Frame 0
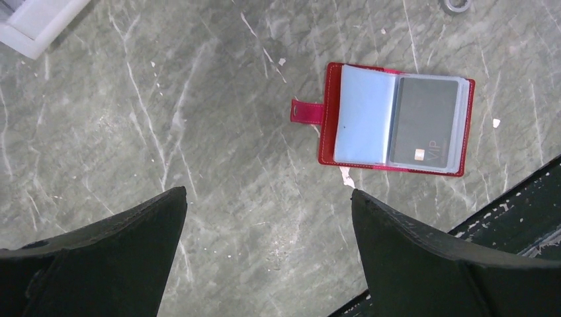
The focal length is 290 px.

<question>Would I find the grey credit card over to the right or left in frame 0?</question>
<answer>right</answer>
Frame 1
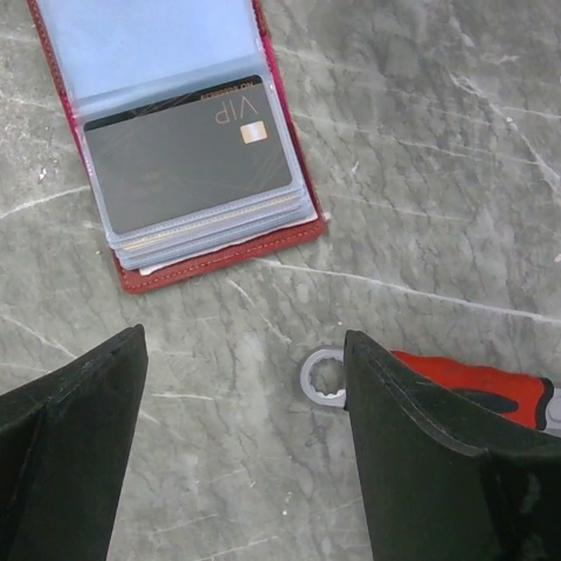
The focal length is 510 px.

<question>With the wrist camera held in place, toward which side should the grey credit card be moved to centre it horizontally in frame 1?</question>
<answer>right</answer>
